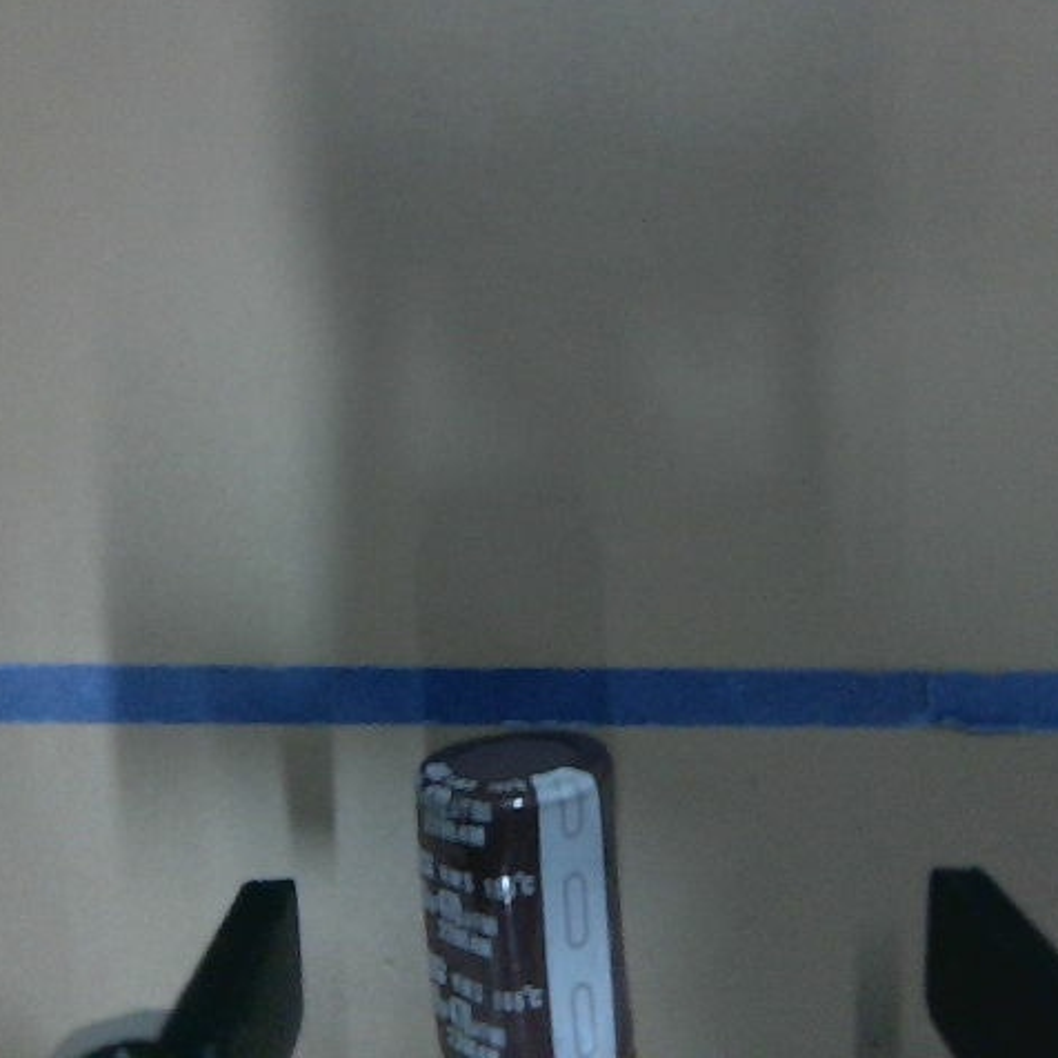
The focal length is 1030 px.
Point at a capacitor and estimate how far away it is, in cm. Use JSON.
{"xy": [514, 807], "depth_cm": 14.1}
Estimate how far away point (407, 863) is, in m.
0.17
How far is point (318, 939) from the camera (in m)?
0.17
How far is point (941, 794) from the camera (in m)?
0.17
